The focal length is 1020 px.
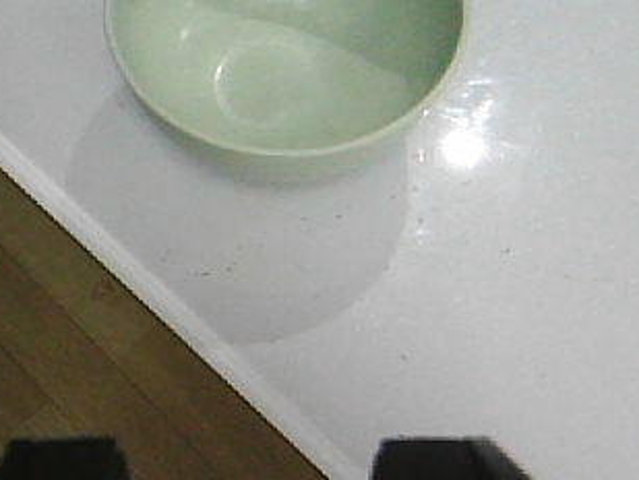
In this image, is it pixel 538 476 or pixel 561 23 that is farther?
pixel 561 23

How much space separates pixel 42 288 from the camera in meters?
1.15

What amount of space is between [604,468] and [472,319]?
68 mm

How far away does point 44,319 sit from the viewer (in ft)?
3.73

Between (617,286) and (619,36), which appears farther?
(619,36)

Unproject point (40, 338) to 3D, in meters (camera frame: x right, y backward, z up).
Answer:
(-0.315, -1.126, -0.111)

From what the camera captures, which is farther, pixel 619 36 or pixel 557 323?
pixel 619 36

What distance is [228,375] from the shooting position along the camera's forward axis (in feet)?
1.22

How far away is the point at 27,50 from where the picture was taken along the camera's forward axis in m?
0.43

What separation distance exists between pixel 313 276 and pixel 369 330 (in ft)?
0.10

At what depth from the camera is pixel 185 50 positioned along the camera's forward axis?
1.354 feet

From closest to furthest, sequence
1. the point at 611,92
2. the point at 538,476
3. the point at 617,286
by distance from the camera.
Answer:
the point at 538,476
the point at 617,286
the point at 611,92

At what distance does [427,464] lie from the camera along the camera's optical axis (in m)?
0.10

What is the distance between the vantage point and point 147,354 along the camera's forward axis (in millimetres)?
1128

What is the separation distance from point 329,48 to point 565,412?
172 millimetres

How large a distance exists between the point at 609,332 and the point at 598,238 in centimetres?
3.9

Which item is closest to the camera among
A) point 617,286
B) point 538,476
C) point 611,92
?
point 538,476

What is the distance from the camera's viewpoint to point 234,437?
3.587 feet

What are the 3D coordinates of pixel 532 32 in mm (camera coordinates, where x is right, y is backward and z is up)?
(91, -450, 89)

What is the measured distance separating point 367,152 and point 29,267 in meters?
0.88

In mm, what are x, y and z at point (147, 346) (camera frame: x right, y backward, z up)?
(-193, -1132, -120)

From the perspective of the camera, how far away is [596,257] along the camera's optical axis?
0.40 meters

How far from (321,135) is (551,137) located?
3.73 inches
